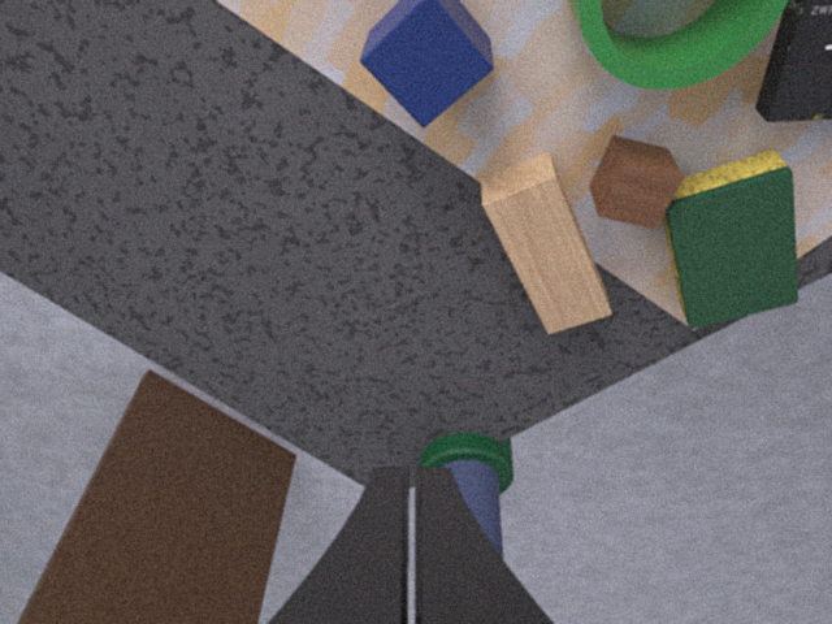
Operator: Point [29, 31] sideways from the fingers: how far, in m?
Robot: left by 0.223 m
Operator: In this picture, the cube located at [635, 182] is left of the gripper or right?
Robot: right
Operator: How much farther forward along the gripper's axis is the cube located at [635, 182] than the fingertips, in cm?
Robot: 26.1 cm
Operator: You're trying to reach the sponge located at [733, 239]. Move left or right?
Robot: right
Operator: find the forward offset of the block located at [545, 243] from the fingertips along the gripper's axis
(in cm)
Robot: 26.9 cm
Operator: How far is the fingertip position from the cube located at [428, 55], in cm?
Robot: 25.4 cm
